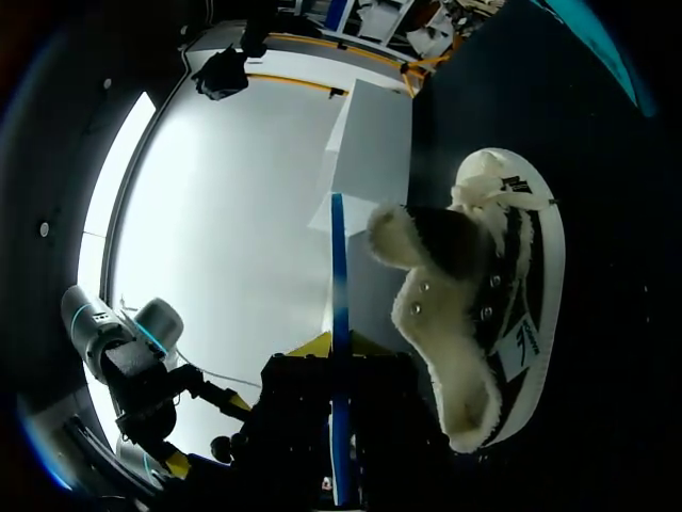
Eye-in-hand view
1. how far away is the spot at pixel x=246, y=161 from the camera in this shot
1.43 m
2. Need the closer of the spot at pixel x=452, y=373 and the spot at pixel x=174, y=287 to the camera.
the spot at pixel x=452, y=373
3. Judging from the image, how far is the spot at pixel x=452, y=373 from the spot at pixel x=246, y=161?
1.68 m
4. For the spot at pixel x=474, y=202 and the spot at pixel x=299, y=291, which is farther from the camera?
the spot at pixel x=299, y=291
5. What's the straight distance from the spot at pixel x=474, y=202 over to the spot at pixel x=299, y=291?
1.47 m
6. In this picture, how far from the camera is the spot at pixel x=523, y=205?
0.11 m
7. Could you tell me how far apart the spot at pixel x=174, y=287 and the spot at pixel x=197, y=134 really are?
1.19 m
